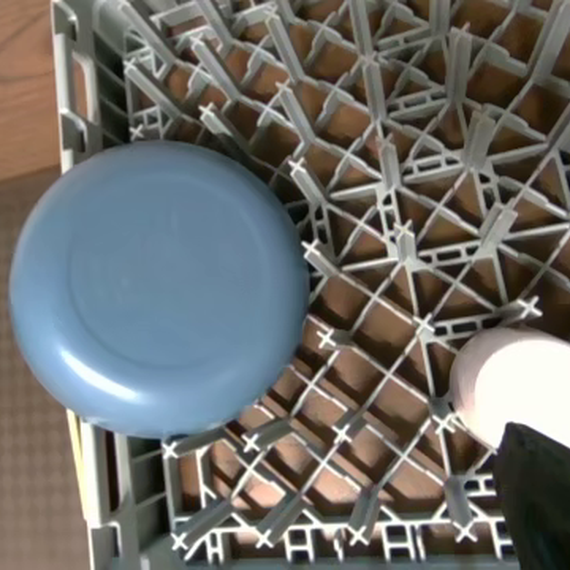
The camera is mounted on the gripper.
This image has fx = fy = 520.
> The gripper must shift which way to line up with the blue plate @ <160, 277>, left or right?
left
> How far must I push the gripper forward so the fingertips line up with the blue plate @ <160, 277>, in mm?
204 millimetres
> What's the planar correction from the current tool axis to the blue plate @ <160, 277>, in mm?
left: 45 millimetres / down: 52 millimetres
